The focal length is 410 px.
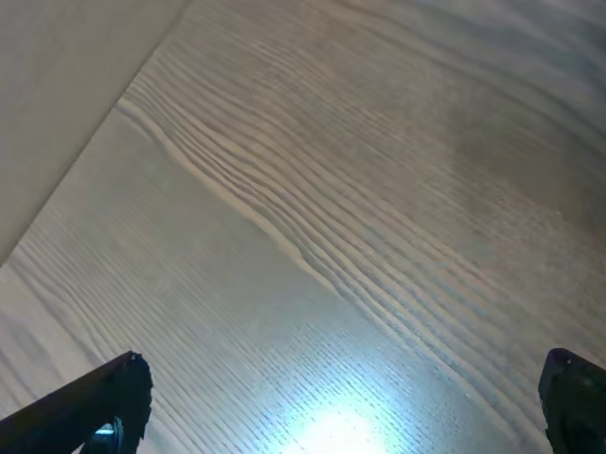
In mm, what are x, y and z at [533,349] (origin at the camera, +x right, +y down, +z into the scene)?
(159, 85, 269)

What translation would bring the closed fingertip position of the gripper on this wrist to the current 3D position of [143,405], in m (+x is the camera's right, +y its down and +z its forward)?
(-0.044, 0.007, 0.003)

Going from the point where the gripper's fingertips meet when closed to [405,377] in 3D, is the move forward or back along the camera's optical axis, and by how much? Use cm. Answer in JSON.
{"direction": "forward", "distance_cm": 19.9}

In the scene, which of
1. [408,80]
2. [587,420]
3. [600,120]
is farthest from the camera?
[408,80]

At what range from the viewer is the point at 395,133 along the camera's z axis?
12.84 inches

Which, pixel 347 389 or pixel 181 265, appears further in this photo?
pixel 181 265

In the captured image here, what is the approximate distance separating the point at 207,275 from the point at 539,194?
27.4 cm

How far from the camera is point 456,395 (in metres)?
0.28

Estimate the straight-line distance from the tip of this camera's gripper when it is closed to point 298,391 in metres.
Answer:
0.24

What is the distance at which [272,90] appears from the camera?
37.1 centimetres

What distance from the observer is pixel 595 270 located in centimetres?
26.3

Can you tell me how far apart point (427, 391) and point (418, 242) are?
0.11m

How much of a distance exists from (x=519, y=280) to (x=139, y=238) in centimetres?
32.8

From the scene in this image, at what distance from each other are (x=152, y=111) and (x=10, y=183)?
15.0cm

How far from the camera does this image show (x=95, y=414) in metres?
0.08

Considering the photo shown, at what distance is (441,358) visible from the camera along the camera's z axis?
0.29 m

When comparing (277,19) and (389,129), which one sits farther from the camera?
(277,19)

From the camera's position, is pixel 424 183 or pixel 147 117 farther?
pixel 147 117

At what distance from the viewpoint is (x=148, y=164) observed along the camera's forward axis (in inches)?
15.93

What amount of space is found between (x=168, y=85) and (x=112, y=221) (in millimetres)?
143

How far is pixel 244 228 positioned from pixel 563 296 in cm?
25.1

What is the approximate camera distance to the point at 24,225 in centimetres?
44.4

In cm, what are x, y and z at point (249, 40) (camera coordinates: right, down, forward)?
(-5.0, -17.5, 38.8)

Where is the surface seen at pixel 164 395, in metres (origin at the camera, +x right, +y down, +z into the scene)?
(-0.117, 0.144, 0.359)

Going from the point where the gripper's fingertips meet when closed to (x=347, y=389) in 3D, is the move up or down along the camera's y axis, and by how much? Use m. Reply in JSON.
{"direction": "down", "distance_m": 0.089}

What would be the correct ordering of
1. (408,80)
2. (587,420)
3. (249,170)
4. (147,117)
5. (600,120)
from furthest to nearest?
(147,117)
(249,170)
(408,80)
(600,120)
(587,420)

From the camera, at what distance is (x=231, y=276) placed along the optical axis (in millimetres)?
356
